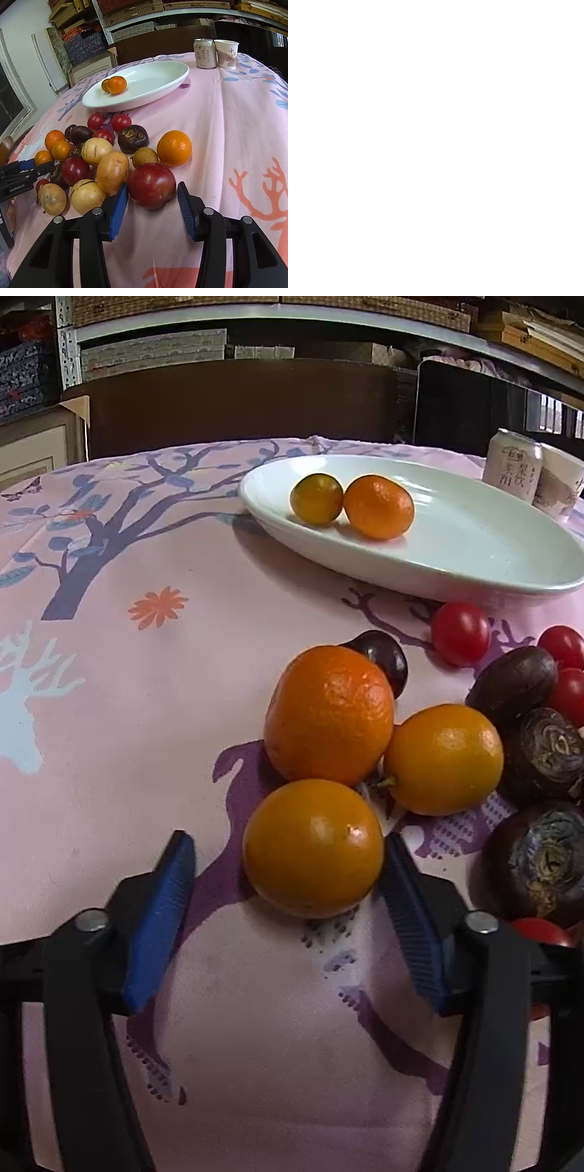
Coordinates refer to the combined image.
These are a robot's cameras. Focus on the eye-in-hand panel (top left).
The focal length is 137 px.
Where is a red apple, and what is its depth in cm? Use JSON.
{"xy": [151, 185], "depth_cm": 10.1}
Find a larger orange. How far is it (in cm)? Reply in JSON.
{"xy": [173, 147], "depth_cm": 12.9}
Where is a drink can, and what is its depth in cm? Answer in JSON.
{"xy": [204, 53], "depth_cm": 28.5}
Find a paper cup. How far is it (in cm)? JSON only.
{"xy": [226, 54], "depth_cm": 25.8}
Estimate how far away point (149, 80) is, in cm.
31.9
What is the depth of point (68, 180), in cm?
13.9
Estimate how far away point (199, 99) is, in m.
0.218
